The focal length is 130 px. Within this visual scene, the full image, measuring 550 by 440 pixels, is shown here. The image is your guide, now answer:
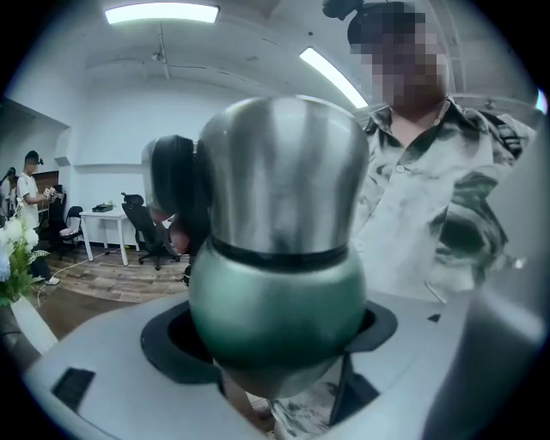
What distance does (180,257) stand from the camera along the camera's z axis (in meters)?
1.913

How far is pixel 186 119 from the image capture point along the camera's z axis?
1.594 metres

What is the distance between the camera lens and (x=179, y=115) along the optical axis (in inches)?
59.12

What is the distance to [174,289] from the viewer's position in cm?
126.0

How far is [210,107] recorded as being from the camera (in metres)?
1.716
